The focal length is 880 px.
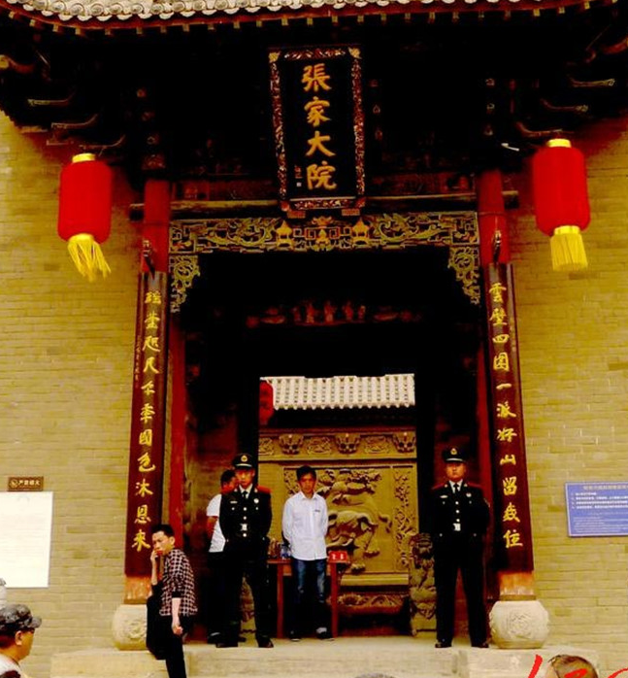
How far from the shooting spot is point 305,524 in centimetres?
773

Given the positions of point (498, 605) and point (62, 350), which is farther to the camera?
point (62, 350)

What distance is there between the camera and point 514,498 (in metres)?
6.73

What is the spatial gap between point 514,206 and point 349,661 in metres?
4.30

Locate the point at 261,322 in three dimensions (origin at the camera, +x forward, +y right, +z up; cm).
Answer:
(902, -54, 18)

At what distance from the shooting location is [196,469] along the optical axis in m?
8.76

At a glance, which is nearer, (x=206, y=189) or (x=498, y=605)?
(x=498, y=605)

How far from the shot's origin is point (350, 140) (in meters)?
7.23

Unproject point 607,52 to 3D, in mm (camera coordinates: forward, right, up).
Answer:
(7038, 2385, 2326)

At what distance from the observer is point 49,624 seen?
775cm

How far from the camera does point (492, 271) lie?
7.25m

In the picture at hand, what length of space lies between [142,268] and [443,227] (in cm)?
258

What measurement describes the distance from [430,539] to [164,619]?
129 inches

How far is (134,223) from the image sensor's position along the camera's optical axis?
854 cm

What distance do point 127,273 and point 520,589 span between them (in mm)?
4554

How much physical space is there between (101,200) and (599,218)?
465cm

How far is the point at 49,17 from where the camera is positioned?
21.5 feet

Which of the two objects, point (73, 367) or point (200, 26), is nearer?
point (200, 26)

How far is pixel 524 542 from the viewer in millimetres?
6697

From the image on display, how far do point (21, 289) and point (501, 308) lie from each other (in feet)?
14.9

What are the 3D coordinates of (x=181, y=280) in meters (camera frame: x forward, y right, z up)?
(7.41, -1.13, 0.50)
